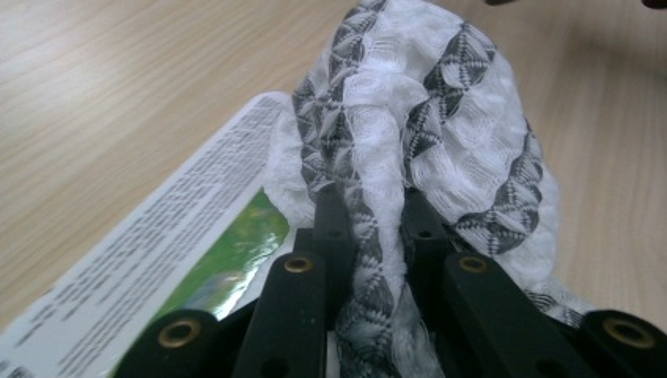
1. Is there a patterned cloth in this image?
yes
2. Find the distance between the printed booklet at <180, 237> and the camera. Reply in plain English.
Roughly 11.7 centimetres from the viewpoint.
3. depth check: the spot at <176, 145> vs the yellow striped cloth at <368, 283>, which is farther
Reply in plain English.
I don't see any yellow striped cloth in this image.
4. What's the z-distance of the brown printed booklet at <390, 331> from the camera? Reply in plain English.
No brown printed booklet in view, so I can't say.
